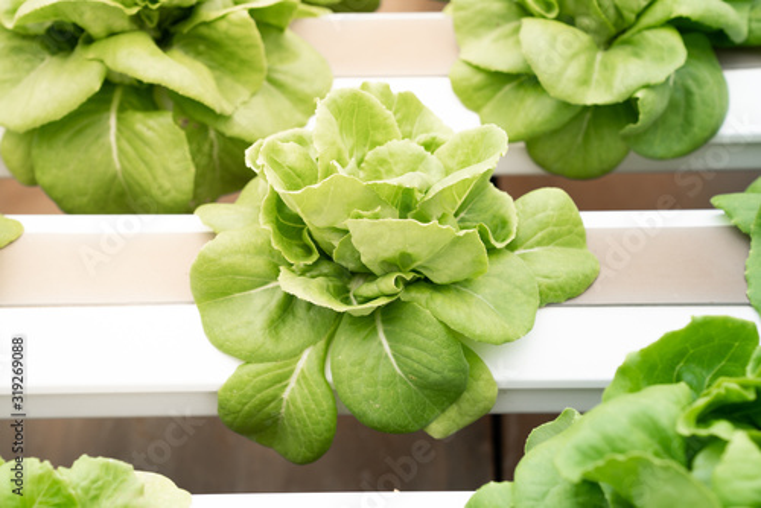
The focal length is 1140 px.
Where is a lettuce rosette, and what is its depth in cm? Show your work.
Location: (376, 273)
Edges: (221, 388), (559, 190)
Size in pixels = √((559 - 221)² + (388 - 190)²) = 392 px
Real size ≈ 22.0 cm
Distance = focal length · real size / size in pixels = 1140 · 22.0 / 392 = 64.0 cm
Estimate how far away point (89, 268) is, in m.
0.687
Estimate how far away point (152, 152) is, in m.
0.750
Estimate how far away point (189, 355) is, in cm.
65.5
